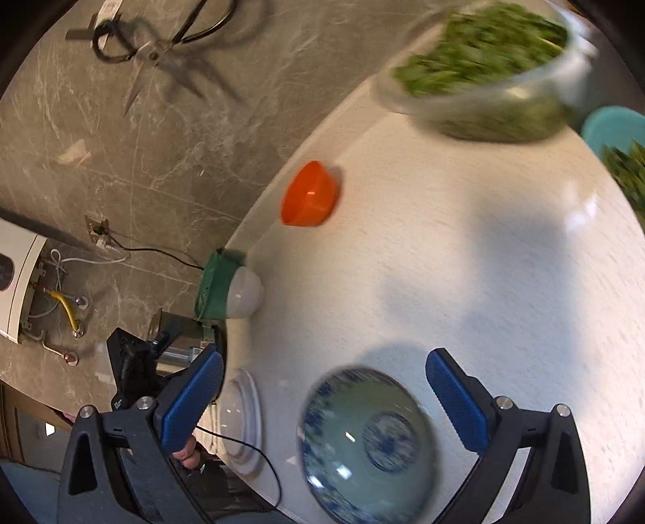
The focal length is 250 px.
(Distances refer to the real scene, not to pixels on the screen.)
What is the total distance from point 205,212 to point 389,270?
455 mm

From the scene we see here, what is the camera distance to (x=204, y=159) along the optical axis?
1.243ft

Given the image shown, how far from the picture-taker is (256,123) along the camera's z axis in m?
0.33

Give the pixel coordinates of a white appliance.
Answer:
[20,282]

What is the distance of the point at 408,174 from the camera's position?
10.05 inches

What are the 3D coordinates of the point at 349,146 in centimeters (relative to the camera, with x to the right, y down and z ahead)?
(4.2, -21.8, 36.1)

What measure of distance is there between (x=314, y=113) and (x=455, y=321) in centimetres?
34.2

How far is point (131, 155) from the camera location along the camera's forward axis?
32.7 centimetres

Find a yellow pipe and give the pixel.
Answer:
(67, 308)

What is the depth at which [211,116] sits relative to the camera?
301 millimetres

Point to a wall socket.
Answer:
(99, 234)

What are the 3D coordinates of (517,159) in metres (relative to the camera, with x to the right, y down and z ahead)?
(0.170, -0.106, 0.148)

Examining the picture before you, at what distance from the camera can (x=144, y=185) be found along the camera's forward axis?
40.5 centimetres

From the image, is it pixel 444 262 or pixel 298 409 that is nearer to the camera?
pixel 444 262

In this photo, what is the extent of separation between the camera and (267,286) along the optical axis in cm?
47.7

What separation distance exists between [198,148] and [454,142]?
1.310ft

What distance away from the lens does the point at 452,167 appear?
0.21 meters

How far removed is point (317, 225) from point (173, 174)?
1.034 feet

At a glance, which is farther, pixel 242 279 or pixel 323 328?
pixel 242 279

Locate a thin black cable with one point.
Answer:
(161, 252)

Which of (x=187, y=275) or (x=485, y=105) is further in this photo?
(x=187, y=275)
